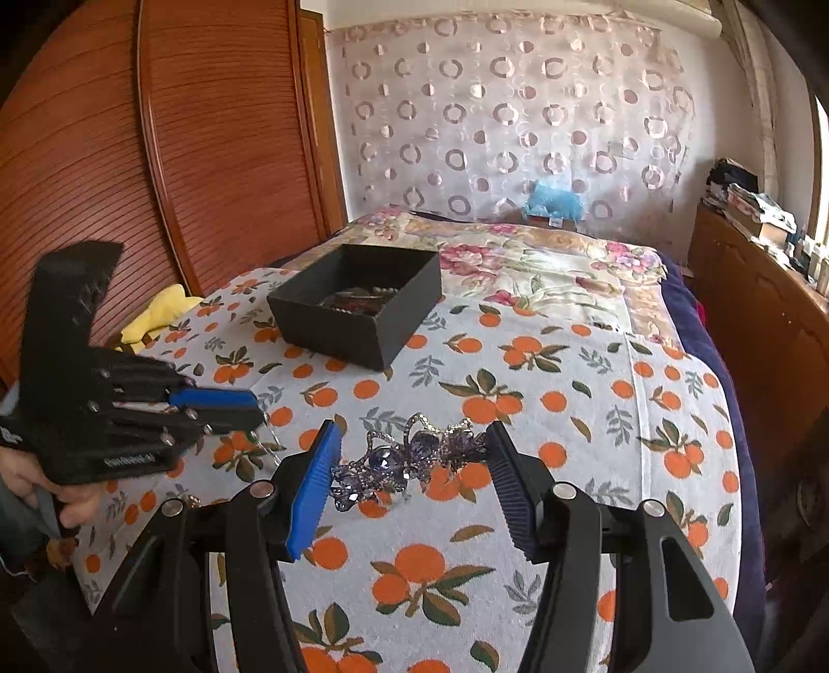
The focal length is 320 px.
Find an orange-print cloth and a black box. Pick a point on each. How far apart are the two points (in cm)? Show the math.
Orange-print cloth: at (421, 583), depth: about 13.9 cm
Black box: at (369, 342), depth: about 25.0 cm
Gap in the image plane: about 13.8 cm
Depth gap = 25.0 - 13.9 = 11.1 cm
Total distance = sqrt(gap in the image plane^2 + depth gap^2) = sqrt(13.8^2 + 11.1^2) = 17.7 cm
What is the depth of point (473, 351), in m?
0.278
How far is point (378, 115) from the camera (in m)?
1.722
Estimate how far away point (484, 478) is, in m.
0.186
